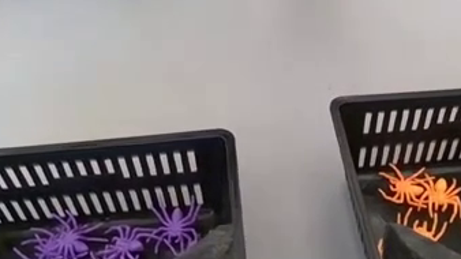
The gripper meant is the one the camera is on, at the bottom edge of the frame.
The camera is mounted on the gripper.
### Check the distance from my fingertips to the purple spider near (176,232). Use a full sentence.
Right now, the purple spider near (176,232) is 14.5 centimetres from the gripper tips.

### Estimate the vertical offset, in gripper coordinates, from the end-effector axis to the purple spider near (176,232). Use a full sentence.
The gripper's vertical error to the purple spider near (176,232), expressed in its own frame, is 5.7 centimetres down.

